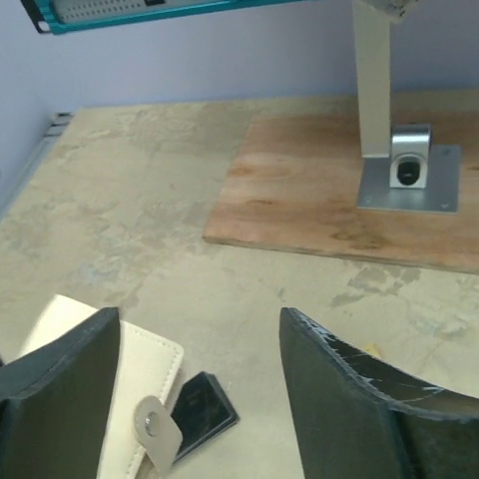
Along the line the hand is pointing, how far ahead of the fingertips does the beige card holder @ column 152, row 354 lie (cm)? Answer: Around 3.0 centimetres.
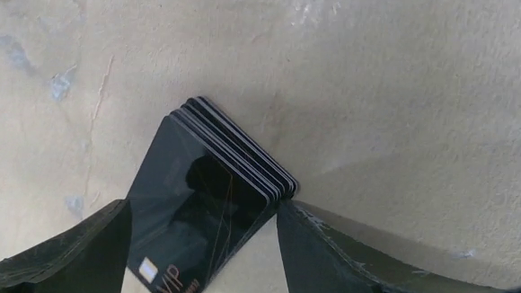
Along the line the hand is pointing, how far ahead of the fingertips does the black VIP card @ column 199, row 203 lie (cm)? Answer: Around 0.9 centimetres.
